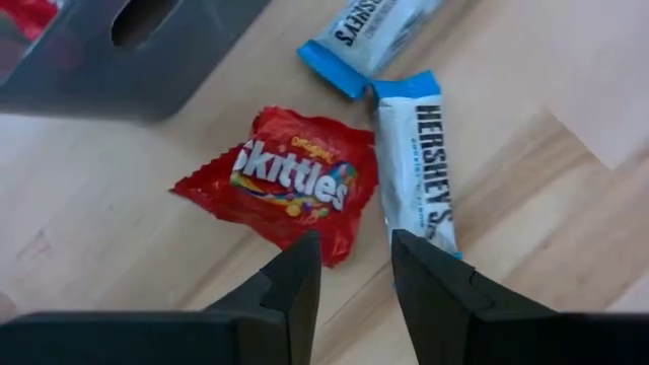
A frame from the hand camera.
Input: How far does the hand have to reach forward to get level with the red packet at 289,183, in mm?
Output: 23
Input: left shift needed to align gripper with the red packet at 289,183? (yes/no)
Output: yes
